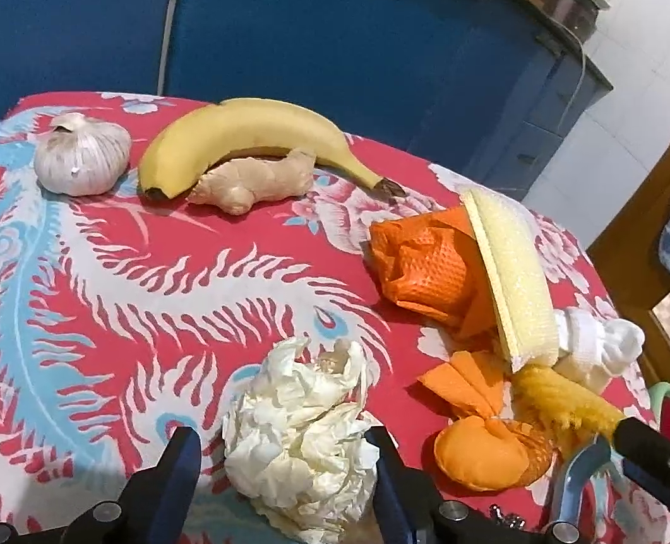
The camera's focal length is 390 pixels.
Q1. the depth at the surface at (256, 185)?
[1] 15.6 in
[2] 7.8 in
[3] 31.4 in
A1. [2]

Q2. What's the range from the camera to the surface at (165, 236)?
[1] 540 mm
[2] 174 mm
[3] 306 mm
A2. [2]

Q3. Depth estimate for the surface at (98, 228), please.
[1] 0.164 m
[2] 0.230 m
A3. [1]

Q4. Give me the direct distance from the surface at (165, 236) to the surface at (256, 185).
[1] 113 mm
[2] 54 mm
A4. [2]

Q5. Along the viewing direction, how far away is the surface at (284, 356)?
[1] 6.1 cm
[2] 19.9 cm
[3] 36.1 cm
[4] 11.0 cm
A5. [4]

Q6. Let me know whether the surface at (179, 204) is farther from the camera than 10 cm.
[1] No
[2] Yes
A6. [2]

